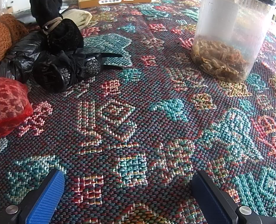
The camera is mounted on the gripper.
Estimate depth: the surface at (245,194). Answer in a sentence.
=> The camera is 10.7 centimeters from the surface at (245,194).
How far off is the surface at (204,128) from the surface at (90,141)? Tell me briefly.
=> Approximately 9.3 centimeters.
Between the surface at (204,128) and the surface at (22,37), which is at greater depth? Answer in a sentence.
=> The more distant is the surface at (22,37).
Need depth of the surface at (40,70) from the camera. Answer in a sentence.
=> Its depth is about 15.2 centimeters.
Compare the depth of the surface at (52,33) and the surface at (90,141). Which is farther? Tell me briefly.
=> The surface at (52,33).
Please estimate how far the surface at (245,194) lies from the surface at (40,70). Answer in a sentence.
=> I'd say 20.3 centimeters.
